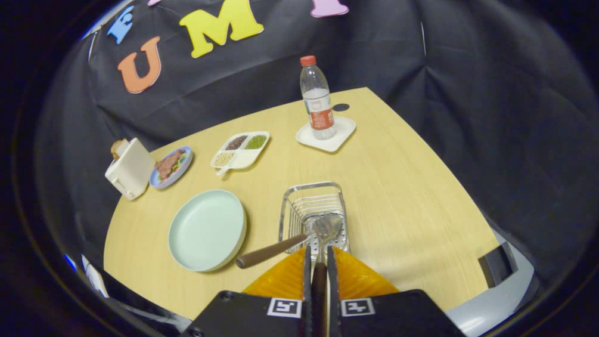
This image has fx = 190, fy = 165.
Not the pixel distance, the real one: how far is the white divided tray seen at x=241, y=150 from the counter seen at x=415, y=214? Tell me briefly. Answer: Straight line: 45 cm.
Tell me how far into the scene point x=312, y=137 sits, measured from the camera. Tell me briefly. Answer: It's about 48 cm away.
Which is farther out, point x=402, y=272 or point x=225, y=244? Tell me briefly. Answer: The farther one is point x=225, y=244.
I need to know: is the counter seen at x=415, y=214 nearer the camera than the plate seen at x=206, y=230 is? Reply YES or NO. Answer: YES
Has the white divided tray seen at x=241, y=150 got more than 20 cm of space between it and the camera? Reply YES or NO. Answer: YES
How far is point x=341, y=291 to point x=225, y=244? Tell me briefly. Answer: Around 29 cm, point to point.
